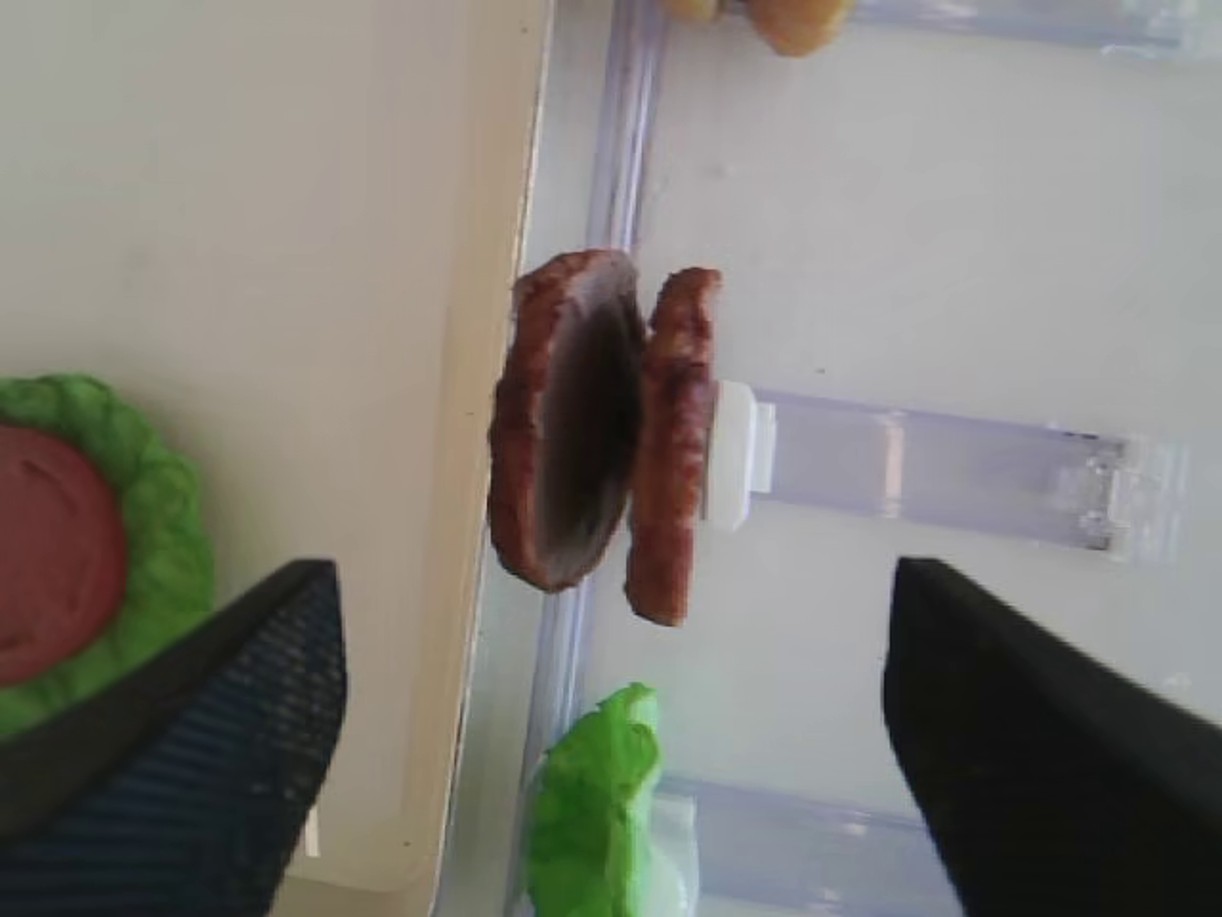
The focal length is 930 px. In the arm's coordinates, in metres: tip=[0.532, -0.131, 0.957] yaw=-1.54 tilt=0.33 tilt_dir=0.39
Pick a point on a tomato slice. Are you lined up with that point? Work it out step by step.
Tomato slice: pixel (62, 524)
Going straight down, the gripper lands at: (654, 520)
Offset right in the picture ≈ -0.181 m
Offset up in the picture ≈ -0.014 m
Picture right, in the arm's axes = (cos(yaw), sin(yaw)) = (cos(-1.54), sin(-1.54)) = (0.031, -1.000)
Picture up, in the arm's axes = (-sin(yaw), cos(yaw)) = (1.000, 0.031)
Move = offset right × picture right + offset up × picture up = -0.181 × (0.031, -1.000) + (-0.014) × (1.000, 0.031) = (-0.020, 0.181) m
Goal = tip + move = (0.532, -0.131) + (-0.020, 0.181) = (0.512, 0.050) m
Length of the move = √((-0.020)² + 0.181²) = 0.182 m
Lined up (within 0.02 m)? 0.182 ≥ 0.02, so no
